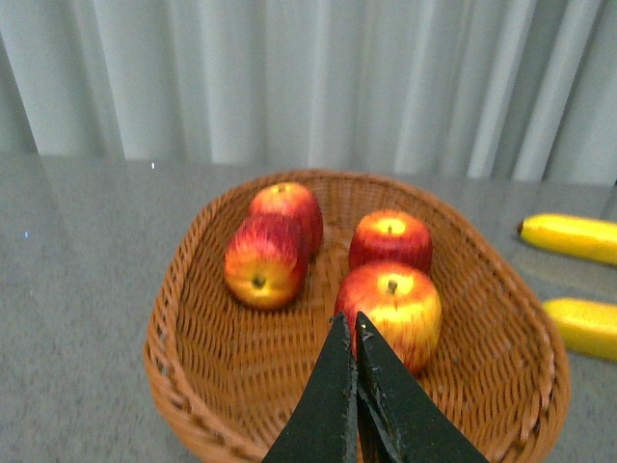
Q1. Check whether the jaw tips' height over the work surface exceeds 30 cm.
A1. no

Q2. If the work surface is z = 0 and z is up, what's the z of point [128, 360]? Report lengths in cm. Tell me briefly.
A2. Its height is 0.0 cm.

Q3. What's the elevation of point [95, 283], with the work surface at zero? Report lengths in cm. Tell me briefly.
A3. It's 0.0 cm up.

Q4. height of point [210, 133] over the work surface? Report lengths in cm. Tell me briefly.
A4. It's 4.6 cm up.

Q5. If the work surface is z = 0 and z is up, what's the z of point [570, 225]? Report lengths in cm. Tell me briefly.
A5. Its height is 3.3 cm.

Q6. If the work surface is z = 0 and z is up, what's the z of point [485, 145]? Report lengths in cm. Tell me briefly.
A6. It's 5.0 cm up.

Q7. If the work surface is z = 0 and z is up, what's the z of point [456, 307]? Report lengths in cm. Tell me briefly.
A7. Its height is 2.9 cm.

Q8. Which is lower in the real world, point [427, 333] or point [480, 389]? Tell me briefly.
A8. Point [480, 389] is lower.

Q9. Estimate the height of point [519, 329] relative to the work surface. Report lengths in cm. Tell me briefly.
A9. It's 5.9 cm up.

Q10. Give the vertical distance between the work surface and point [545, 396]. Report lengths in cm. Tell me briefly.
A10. Its height is 6.8 cm.

